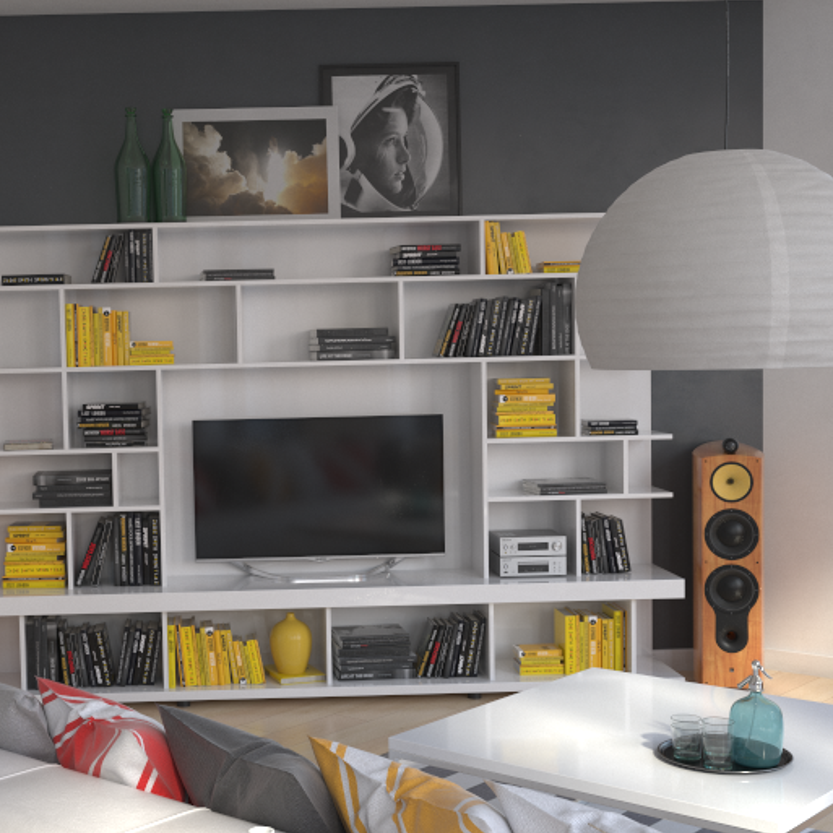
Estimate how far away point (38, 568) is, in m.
6.315
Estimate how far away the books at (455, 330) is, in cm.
627.0
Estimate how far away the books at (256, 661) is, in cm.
622.6
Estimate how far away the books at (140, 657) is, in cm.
625.5
